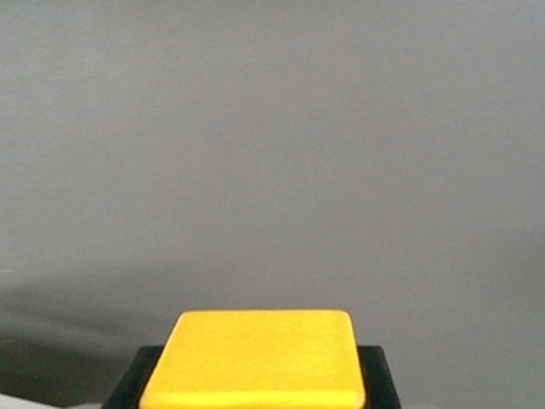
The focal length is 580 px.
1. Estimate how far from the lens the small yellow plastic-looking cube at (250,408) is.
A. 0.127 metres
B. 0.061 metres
A
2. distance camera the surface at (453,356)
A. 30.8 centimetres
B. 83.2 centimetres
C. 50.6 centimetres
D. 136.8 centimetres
C
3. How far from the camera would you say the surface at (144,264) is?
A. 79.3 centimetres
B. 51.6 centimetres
B
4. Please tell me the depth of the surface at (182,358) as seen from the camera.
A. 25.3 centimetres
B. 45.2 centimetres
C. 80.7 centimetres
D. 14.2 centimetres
D
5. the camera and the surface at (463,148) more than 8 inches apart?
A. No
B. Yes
B
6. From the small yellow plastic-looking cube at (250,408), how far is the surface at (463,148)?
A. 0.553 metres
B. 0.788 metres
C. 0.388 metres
C
